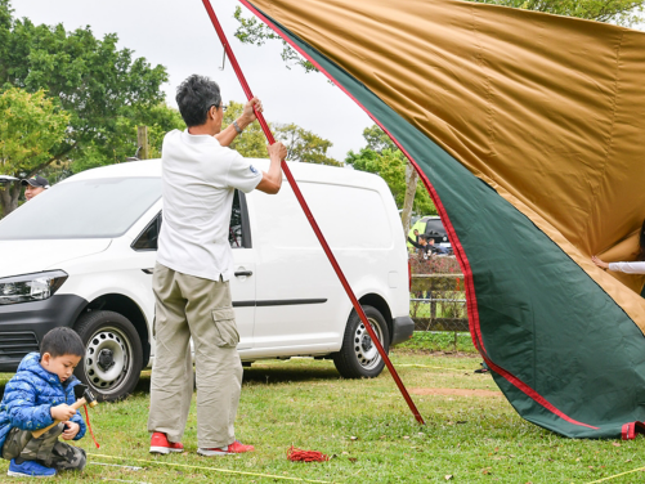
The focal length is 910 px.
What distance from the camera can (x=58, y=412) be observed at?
14.1ft

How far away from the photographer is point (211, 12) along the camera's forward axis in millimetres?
5562

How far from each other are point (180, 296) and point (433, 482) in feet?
5.93

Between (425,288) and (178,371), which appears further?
(425,288)

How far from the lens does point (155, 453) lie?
525cm

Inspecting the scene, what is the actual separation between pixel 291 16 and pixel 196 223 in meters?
1.55

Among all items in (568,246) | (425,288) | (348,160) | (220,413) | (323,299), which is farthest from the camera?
(348,160)

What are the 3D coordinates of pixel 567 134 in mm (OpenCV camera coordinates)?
(1745, -767, 6451)

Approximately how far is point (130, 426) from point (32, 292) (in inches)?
58.0

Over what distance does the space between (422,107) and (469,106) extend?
14.0 inches

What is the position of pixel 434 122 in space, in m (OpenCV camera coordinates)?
(0.74, -0.79, 5.99)

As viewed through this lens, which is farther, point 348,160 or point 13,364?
point 348,160

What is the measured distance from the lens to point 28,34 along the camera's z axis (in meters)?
46.7

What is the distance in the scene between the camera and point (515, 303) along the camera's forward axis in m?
5.92

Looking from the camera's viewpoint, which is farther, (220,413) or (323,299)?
(323,299)

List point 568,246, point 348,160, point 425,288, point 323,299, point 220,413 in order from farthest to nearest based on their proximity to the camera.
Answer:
1. point 348,160
2. point 425,288
3. point 323,299
4. point 568,246
5. point 220,413

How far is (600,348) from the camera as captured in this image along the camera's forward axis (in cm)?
593

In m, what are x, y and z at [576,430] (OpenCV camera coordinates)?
(1.62, 1.21, 5.82)

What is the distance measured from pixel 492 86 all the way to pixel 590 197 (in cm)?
118

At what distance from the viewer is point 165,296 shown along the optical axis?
532 centimetres

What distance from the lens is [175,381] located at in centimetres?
534

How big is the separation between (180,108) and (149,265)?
2628 millimetres

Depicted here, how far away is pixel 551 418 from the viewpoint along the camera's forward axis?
19.4ft
